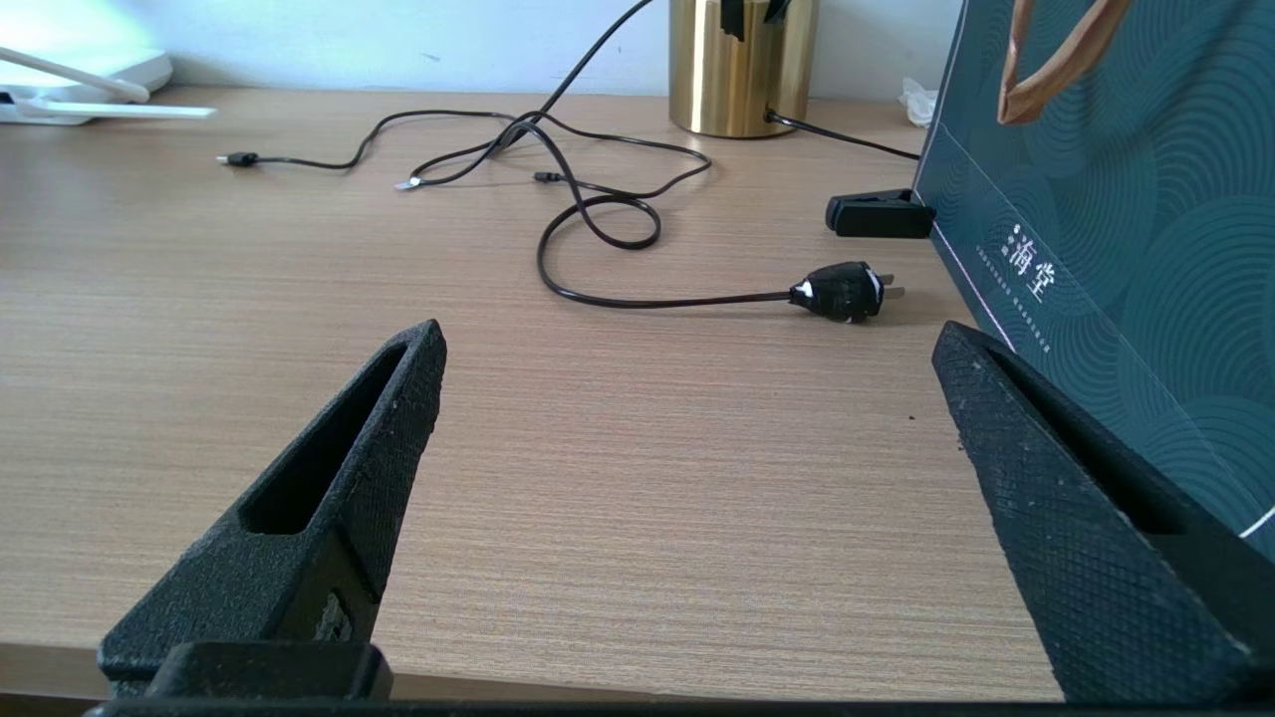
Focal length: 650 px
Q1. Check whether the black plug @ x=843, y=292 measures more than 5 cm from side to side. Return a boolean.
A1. False

